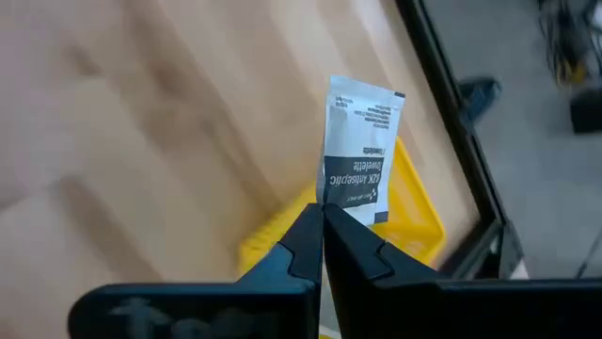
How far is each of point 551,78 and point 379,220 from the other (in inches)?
110.74

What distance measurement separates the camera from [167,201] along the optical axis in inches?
8.25

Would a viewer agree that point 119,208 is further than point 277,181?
No

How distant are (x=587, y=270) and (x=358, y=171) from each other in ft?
10.97

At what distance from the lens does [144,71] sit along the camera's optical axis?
202mm

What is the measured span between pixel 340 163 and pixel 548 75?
9.182 feet

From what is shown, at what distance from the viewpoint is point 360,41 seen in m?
0.29

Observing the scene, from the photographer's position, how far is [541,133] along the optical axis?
2.12 metres

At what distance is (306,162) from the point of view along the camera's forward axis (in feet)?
0.86

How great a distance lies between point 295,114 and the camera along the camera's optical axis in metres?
0.26

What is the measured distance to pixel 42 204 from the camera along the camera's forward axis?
177 millimetres

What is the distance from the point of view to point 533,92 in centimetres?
207.8

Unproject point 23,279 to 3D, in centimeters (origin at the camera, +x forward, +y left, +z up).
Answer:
(17.3, 15.7, -6.4)

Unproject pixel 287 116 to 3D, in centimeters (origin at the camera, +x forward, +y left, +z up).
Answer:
(25.3, 1.0, 4.2)

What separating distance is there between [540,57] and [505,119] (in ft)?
2.12

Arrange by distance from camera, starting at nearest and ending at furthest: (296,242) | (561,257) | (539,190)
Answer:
1. (296,242)
2. (539,190)
3. (561,257)

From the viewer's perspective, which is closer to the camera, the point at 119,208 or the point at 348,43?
the point at 119,208

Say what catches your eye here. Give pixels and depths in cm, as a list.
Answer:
- bin (413, 218): 27.5 cm
